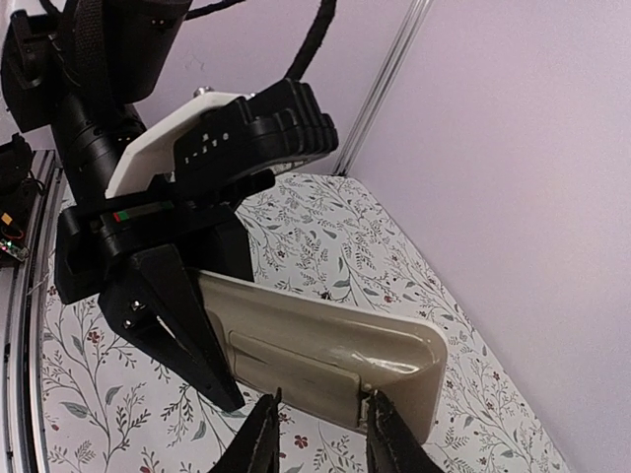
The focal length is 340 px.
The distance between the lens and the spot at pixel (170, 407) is 0.307 m.
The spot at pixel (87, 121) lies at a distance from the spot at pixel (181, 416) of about 0.303 m.
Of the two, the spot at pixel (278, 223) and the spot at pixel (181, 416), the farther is the spot at pixel (278, 223).
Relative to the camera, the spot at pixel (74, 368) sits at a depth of 0.287 m.
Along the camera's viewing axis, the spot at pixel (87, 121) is 0.145 m out.
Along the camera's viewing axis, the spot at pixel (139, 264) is 0.114 m out.
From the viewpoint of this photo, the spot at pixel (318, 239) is 0.634 m away.
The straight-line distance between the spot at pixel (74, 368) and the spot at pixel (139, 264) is 0.300 m.
